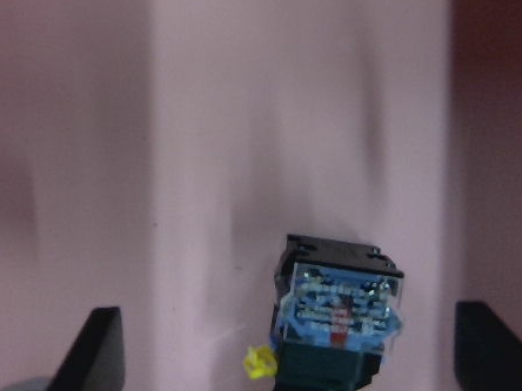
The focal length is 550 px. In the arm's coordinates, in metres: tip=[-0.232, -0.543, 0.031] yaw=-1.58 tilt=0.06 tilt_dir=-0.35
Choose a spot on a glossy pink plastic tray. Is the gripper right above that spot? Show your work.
Glossy pink plastic tray: pixel (44, 72)
Spot straight below the gripper: (285, 316)
Gap right in the image ≈ -0.076 m
Gap up in the image ≈ 0.074 m
Image right, in the arm's axes = (cos(yaw), sin(yaw)) = (cos(-1.58), sin(-1.58)) = (-0.009, -1.000)
Image up, in the arm's axes = (-sin(yaw), cos(yaw)) = (1.000, -0.009)
Move = gap right × image right + gap up × image up = -0.076 × (-0.009, -1.000) + 0.074 × (1.000, -0.009) = (0.075, 0.075) m
Target = tip + move = (-0.232, -0.543) + (0.075, 0.075) = (-0.157, -0.468) m
Length of the move = √(0.075² + 0.075²) = 0.106 m
Lined up (within 0.02 m)? 0.106 ≥ 0.02, so no
